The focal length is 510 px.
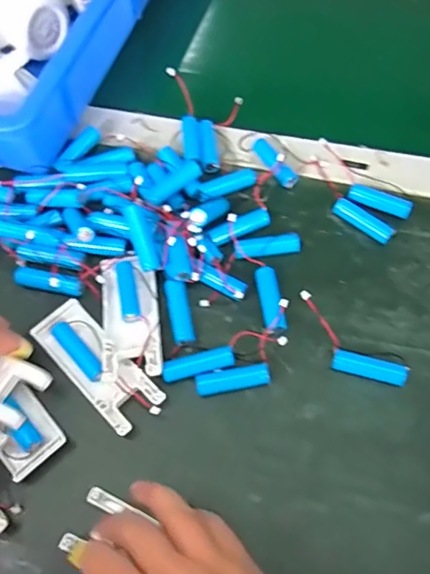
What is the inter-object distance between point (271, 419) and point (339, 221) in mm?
173

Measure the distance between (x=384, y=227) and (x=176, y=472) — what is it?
24.5 centimetres

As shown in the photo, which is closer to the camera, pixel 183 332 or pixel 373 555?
pixel 373 555

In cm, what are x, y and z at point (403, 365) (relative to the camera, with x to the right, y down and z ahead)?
(13.2, 5.5, 34.7)

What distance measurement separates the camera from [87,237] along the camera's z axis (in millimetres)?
389

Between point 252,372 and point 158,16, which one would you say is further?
point 158,16

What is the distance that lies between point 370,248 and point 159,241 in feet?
0.554

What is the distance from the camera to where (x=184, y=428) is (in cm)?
34.7

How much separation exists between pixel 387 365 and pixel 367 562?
127 millimetres

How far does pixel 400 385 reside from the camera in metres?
0.348

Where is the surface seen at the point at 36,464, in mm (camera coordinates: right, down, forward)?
(-115, 116, 333)

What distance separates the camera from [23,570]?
0.320m

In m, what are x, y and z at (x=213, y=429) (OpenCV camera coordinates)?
(-0.001, 0.098, 0.347)

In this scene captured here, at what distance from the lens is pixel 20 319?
405mm

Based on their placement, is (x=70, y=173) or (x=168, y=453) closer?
(x=168, y=453)

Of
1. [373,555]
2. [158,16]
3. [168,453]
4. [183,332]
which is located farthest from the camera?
[158,16]

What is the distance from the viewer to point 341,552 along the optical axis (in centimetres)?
30.1

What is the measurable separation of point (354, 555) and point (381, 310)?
0.573 feet

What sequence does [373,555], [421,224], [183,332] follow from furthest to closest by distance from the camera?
1. [421,224]
2. [183,332]
3. [373,555]

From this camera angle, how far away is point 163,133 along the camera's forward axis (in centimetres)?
46.7

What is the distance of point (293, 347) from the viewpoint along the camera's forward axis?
373 millimetres

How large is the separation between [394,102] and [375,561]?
2.491 feet

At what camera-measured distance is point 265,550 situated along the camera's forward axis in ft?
1.028
